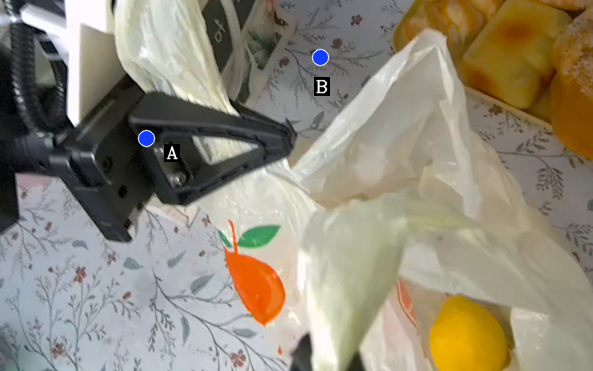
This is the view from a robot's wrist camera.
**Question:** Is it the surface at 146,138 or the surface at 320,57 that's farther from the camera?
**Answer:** surface at 320,57

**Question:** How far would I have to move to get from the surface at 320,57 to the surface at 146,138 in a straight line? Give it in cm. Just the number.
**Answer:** 37.2

